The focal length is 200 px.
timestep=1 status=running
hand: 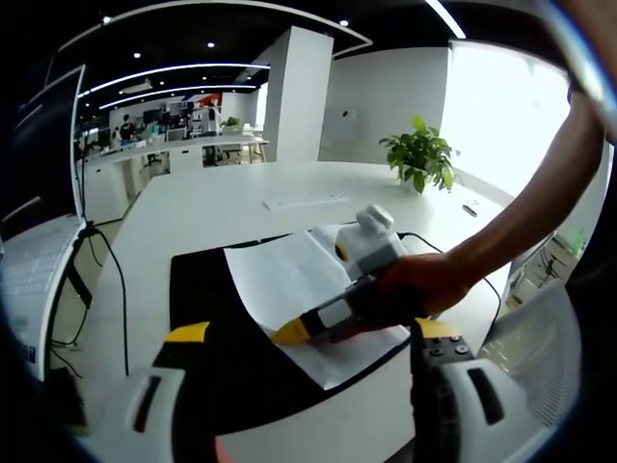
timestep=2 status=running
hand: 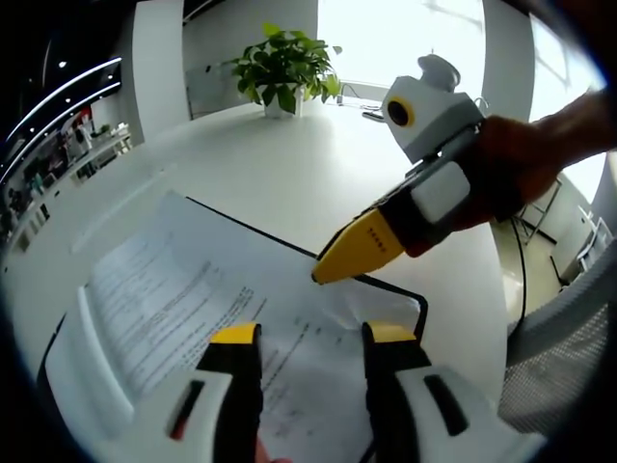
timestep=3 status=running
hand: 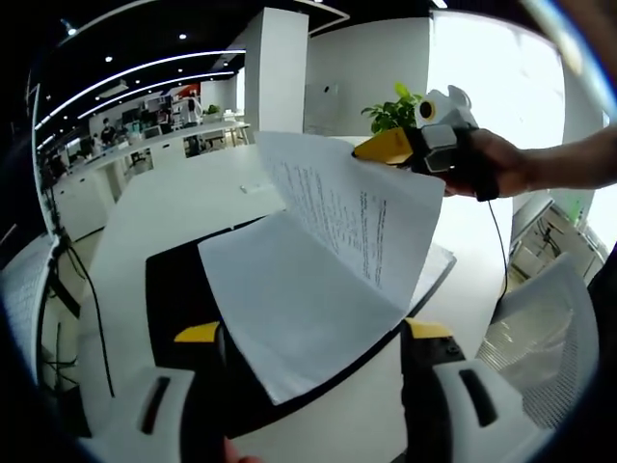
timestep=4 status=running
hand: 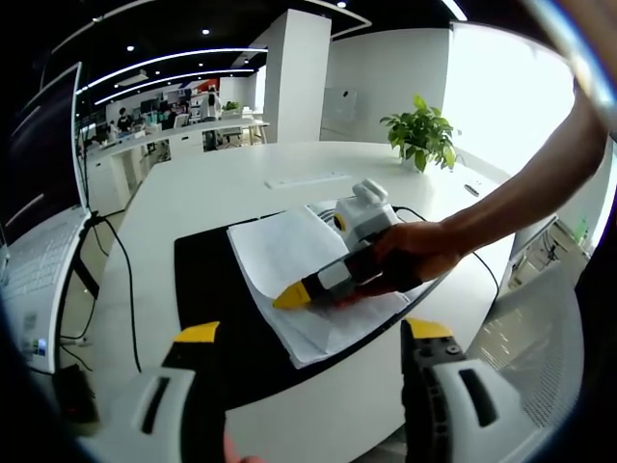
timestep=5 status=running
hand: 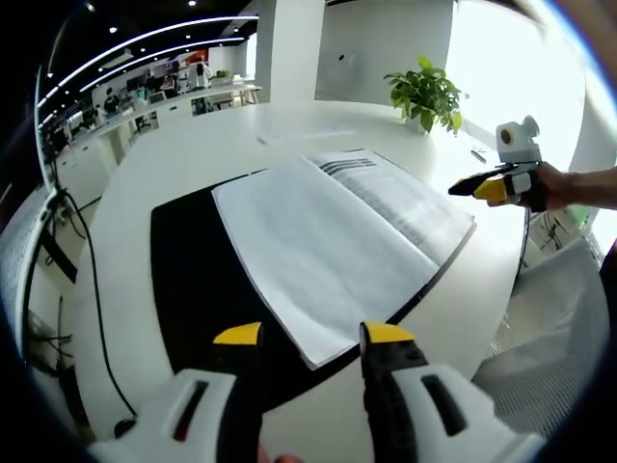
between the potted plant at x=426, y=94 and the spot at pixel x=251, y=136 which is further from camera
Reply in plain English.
The potted plant at x=426, y=94 lies farther out.
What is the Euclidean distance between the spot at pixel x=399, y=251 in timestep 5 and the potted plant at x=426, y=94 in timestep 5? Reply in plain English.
Just about 77.7 centimeters.
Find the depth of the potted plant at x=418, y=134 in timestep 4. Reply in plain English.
Depth: 73.7 centimeters.
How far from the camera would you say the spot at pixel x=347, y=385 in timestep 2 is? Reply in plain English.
The camera is 9.1 centimeters from the spot at pixel x=347, y=385 in timestep 2.
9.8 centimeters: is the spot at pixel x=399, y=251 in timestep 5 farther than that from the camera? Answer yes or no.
yes
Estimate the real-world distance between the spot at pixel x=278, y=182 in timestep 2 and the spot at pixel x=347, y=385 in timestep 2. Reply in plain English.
24.5 centimeters or so.
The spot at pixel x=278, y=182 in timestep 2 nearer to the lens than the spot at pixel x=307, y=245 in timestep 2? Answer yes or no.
no
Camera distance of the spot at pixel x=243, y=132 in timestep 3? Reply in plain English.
That's 232.5 centimeters.
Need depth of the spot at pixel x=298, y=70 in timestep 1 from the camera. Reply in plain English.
Looks like 216.9 centimeters.
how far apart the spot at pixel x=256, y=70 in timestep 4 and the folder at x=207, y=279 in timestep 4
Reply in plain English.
Just about 761.6 centimeters.
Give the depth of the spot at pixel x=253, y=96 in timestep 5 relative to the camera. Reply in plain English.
The depth is 211.0 centimeters.
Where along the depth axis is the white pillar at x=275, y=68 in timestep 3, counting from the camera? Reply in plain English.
Roughly 205.5 centimeters from the viewpoint.
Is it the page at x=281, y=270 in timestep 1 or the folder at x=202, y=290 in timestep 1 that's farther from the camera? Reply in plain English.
Looks like the page.
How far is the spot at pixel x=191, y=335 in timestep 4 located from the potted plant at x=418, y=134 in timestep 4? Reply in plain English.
I get 97.5 centimeters.
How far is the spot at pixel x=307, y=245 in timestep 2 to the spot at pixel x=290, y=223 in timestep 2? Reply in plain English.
It's about 3.4 centimeters.
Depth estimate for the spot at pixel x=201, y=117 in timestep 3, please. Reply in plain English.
It's about 336.9 centimeters away.
